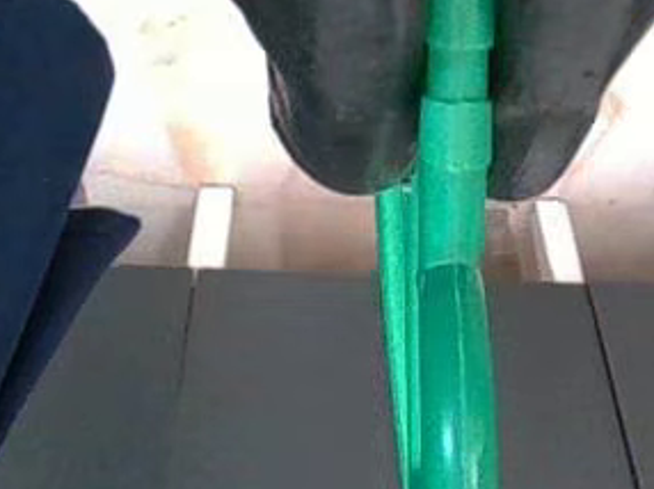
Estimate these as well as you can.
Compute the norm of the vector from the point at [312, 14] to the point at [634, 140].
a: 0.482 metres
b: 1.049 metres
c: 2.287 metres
b
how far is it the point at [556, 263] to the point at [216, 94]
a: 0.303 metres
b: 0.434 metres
b
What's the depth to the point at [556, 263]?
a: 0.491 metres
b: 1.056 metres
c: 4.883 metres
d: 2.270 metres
b
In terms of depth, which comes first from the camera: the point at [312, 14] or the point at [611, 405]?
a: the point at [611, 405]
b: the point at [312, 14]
b
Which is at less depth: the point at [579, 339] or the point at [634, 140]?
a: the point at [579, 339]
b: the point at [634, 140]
a
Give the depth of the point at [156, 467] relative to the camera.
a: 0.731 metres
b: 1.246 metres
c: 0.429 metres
a
